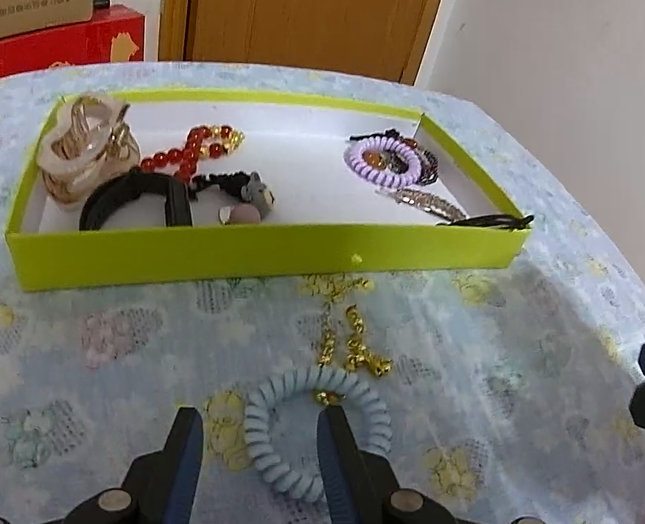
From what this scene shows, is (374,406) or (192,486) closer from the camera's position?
(192,486)

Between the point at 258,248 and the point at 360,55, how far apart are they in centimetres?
122.7

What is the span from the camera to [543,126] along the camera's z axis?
1164mm

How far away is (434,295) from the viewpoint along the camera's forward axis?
222 mm

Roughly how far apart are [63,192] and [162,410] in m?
0.128

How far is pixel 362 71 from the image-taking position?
1268 millimetres

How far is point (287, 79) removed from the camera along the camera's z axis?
412 millimetres

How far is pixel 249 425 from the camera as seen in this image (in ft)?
0.458

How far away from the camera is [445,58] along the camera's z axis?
139.3 cm

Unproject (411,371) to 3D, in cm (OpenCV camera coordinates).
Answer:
(4.0, 4.7, 18.0)

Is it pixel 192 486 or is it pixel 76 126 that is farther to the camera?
pixel 76 126

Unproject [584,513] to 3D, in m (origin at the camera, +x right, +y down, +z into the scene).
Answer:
(0.128, 0.109, 0.145)

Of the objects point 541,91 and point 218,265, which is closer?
point 218,265

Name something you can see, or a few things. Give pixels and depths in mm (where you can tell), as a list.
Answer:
- light blue coil hair tie [260, 427]
- lime-green tray [265, 253]: 186 mm
- purple coil tie [383, 161]
- gold chain [352, 342]
- black headband [131, 192]: 207 mm

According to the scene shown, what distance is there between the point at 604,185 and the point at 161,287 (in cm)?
128.5

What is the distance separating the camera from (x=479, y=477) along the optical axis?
149mm

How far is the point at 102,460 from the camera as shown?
0.117 m

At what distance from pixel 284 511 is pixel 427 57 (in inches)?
61.52
